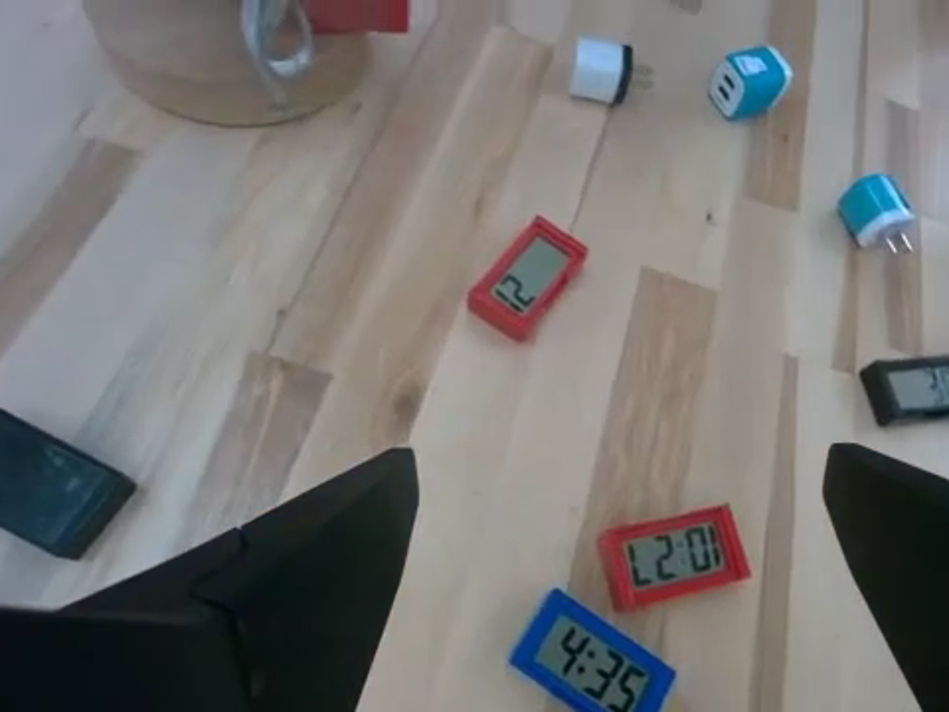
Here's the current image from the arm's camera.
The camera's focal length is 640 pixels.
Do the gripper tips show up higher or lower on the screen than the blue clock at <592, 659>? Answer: higher
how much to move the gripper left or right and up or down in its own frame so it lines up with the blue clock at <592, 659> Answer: 0.2 centimeters left / 15.1 centimeters down
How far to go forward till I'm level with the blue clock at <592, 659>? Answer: 11.1 centimeters
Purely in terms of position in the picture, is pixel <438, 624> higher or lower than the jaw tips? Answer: lower
